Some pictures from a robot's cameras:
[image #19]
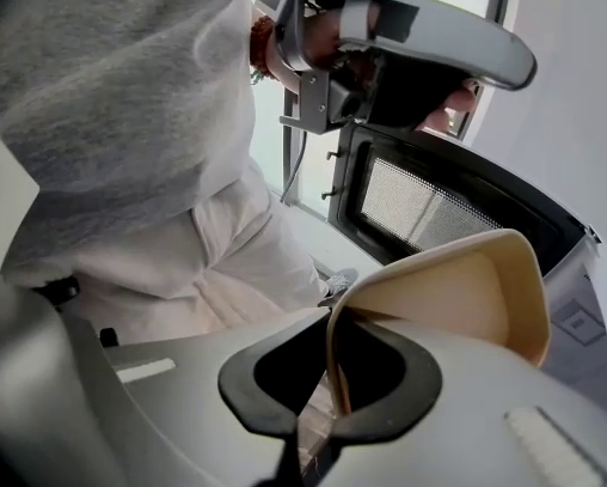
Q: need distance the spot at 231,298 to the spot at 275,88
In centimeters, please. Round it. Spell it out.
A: One hundred thirty-one centimetres.
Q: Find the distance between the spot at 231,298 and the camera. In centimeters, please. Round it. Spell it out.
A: One hundred seven centimetres.
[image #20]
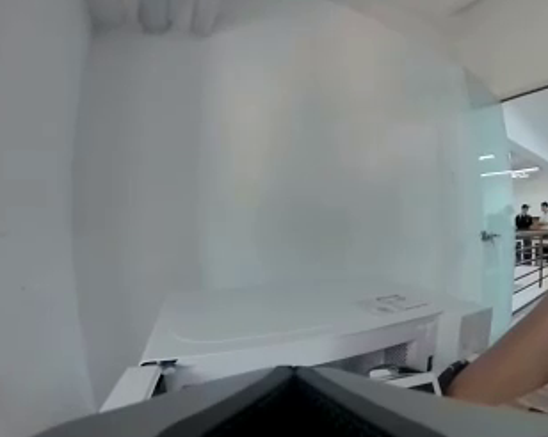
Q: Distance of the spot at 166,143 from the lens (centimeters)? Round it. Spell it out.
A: One hundred five centimetres.
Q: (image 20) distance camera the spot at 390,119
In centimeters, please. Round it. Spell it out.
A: One hundred forty-four centimetres.
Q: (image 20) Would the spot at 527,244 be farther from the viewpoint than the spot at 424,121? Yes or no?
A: Yes.
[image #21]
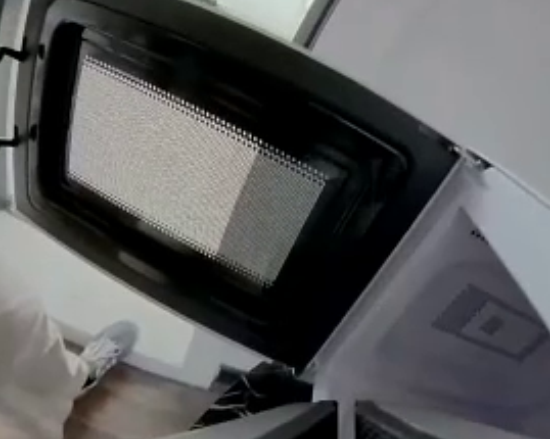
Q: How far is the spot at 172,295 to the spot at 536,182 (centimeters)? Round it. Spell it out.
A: Sixty-seven centimetres.
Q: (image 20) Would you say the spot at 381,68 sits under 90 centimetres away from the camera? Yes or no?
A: No.
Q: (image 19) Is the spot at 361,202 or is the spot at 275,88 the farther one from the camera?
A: The spot at 275,88.
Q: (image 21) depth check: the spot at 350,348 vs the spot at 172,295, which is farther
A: The spot at 172,295.
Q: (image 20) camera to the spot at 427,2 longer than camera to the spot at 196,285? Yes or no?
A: Yes.
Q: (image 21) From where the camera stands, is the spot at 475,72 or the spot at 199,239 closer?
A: The spot at 199,239.
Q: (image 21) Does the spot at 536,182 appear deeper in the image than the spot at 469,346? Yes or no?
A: Yes.
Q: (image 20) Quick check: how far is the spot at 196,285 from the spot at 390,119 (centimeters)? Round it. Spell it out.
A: One hundred thirty-five centimetres.
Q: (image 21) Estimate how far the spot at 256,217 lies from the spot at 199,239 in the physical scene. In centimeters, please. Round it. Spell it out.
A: Six centimetres.
